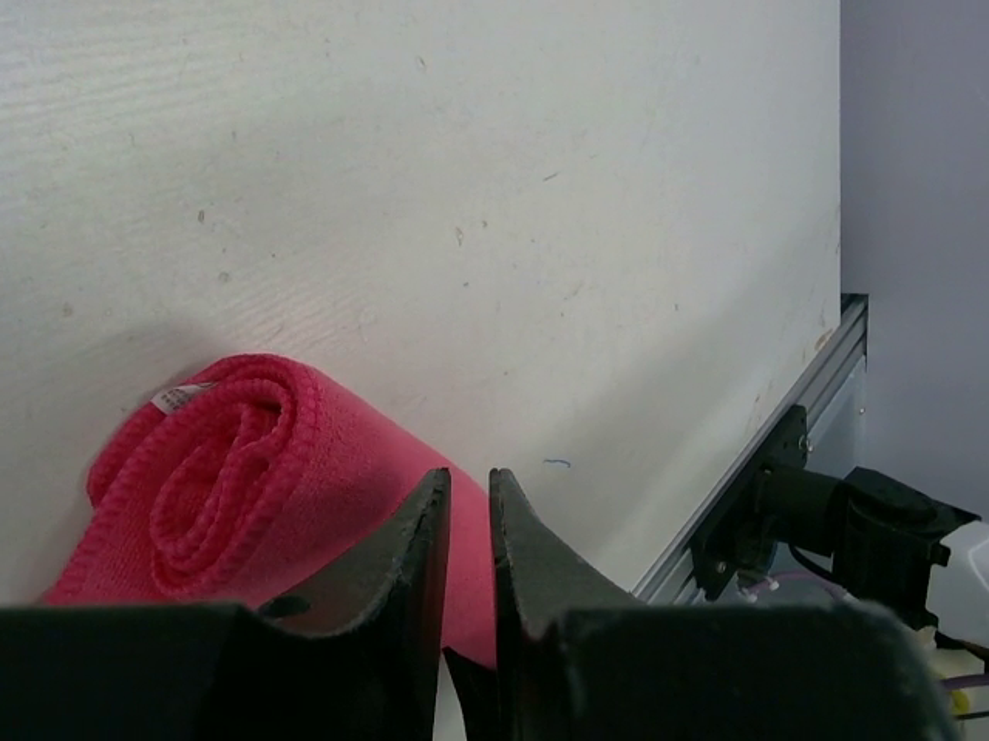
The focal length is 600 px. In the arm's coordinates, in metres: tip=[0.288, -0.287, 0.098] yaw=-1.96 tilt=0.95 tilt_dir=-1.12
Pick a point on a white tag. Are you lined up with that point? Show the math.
White tag: pixel (170, 400)
Where the gripper would land if lowered vertically: (407, 449)
Offset right in the picture ≈ -0.045 m
Offset up in the picture ≈ 0.012 m
Picture right, in the arm's axes = (cos(yaw), sin(yaw)) = (cos(-1.96), sin(-1.96)) = (-0.379, -0.925)
Picture up, in the arm's axes = (-sin(yaw), cos(yaw)) = (0.925, -0.379)
Move = offset right × picture right + offset up × picture up = -0.045 × (-0.379, -0.925) + 0.012 × (0.925, -0.379) = (0.028, 0.037) m
Target = tip + move = (0.288, -0.287) + (0.028, 0.037) = (0.316, -0.250) m
Length of the move = √(0.028² + 0.037²) = 0.046 m
Lined up (within 0.02 m)? 0.046 ≥ 0.02, so no
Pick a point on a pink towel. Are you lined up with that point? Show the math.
Pink towel: pixel (227, 493)
Where the gripper would land if lowered vertically: (407, 449)
Offset right in the picture ≈ -0.045 m
Offset up in the picture ≈ -0.004 m
Picture right, in the arm's axes = (cos(yaw), sin(yaw)) = (cos(-1.96), sin(-1.96)) = (-0.379, -0.925)
Picture up, in the arm's axes = (-sin(yaw), cos(yaw)) = (0.925, -0.379)
Move = offset right × picture right + offset up × picture up = -0.045 × (-0.379, -0.925) + (-0.004) × (0.925, -0.379) = (0.013, 0.043) m
Target = tip + move = (0.288, -0.287) + (0.013, 0.043) = (0.301, -0.244) m
Length of the move = √(0.013² + 0.043²) = 0.045 m
Lined up (within 0.02 m)? 0.045 ≥ 0.02, so no
